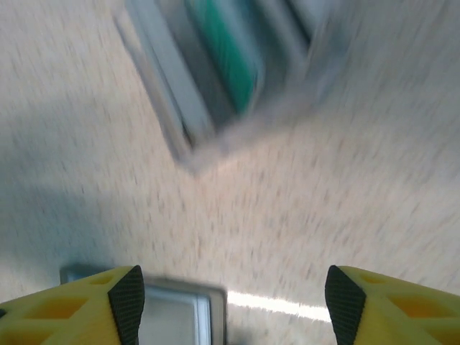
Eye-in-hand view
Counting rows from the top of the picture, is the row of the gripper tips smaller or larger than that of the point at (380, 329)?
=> smaller
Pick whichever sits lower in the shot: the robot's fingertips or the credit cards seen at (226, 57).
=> the robot's fingertips
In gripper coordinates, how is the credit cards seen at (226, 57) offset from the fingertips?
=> left by 0.2 inches, up by 2.5 inches and forward by 3.2 inches
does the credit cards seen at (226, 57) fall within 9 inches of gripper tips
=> yes
